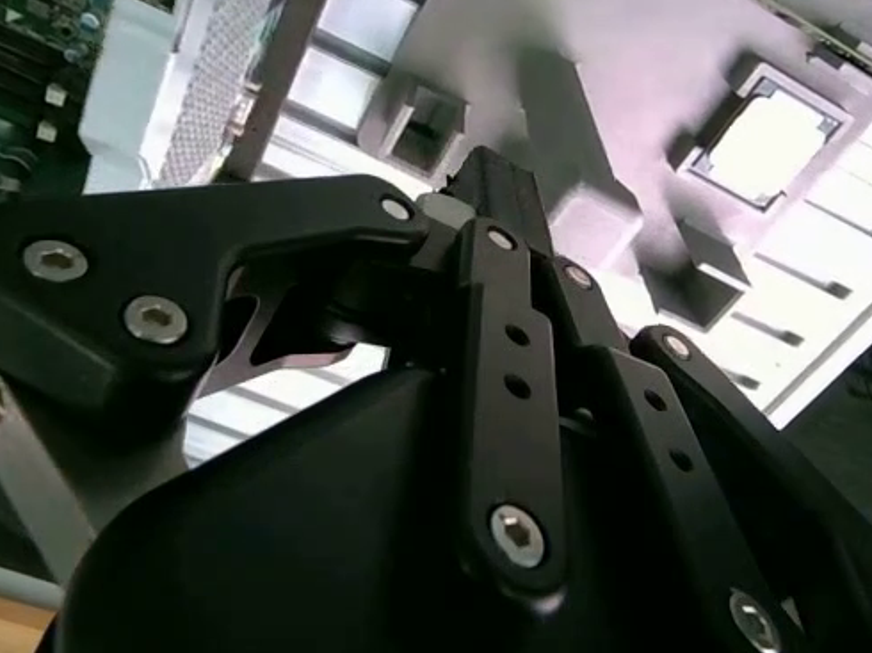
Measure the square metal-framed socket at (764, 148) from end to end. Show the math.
Real span ≈ 6.0 cm
Endpoints: (733, 196), (805, 88)
Apparent span = √((805 − 733)² + (196 − 88)²) = 130 px
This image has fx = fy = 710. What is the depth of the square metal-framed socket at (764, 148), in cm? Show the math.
Distance from the camera = focal length × real span ÷ apparent span = 710 × 6.0 ÷ 130 = 32.8 cm
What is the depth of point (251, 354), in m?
0.106
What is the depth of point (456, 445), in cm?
7.4
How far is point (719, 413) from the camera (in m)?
0.109
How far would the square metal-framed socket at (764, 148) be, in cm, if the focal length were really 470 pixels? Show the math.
Distance from the camera = focal length × real span ÷ apparent span = 470 × 6.0 ÷ 130 = 21.7 cm
